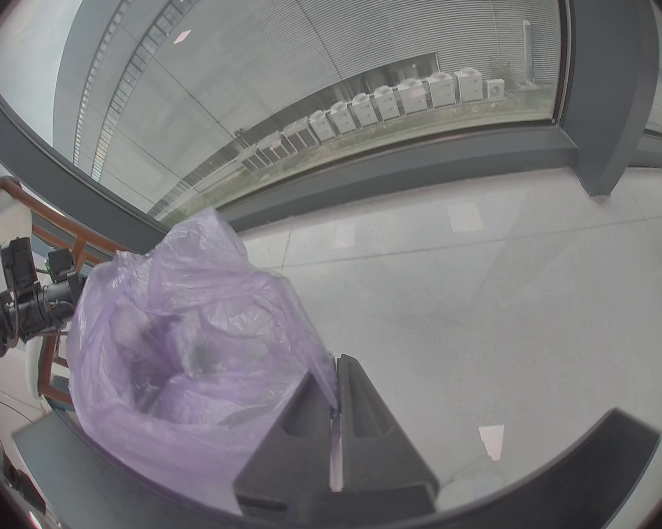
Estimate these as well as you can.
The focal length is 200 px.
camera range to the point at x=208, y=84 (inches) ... 10
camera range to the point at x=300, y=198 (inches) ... 17
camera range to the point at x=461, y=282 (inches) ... 10
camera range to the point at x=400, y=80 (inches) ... 9
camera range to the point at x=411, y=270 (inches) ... 12
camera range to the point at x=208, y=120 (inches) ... 13
